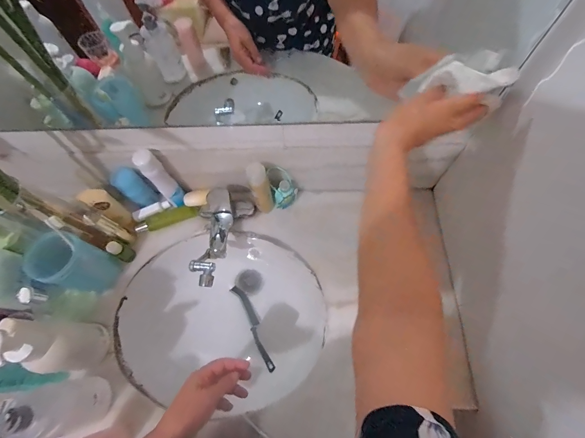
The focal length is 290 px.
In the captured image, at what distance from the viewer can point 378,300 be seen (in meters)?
0.31

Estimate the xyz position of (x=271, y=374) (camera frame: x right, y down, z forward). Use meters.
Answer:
(-0.045, 0.332, 0.612)

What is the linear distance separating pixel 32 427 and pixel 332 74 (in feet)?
3.26

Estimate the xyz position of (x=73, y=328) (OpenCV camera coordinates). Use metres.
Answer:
(-0.379, 0.190, 0.498)

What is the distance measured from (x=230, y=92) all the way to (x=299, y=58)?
23.3cm

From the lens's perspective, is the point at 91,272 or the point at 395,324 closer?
the point at 395,324

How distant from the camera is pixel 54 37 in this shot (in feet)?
2.25

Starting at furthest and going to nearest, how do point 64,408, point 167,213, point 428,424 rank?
1. point 167,213
2. point 64,408
3. point 428,424

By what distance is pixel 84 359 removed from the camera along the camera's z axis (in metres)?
0.49

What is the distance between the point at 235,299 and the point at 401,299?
528mm

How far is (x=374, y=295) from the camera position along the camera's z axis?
1.019 ft

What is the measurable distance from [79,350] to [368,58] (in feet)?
2.19

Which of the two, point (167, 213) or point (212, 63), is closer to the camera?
point (167, 213)

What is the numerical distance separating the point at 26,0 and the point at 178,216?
1.907 ft

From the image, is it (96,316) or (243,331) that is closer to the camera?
(96,316)

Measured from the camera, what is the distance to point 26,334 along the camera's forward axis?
0.45m

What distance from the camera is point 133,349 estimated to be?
62.1cm

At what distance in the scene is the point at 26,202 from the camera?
1.549 feet

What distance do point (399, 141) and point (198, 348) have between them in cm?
62.7

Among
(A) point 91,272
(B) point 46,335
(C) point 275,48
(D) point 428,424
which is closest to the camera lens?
(D) point 428,424

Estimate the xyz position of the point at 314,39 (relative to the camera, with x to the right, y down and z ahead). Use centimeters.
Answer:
(6.3, -51.9, 83.3)

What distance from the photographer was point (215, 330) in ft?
2.31

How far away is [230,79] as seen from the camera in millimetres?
882
